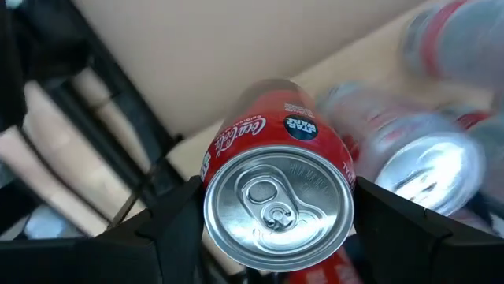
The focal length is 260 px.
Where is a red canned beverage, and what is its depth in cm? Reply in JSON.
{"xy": [279, 176], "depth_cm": 8.8}
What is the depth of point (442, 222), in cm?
6.6
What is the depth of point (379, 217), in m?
0.080
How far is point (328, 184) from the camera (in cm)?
8.7
